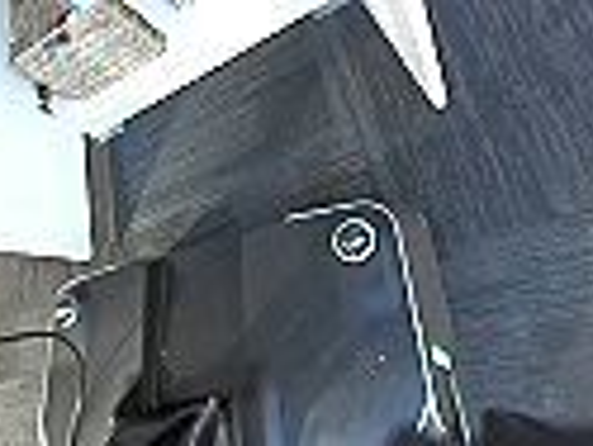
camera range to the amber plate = No amber plate visible.
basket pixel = [83, 54]
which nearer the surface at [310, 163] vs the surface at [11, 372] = The surface at [310, 163].
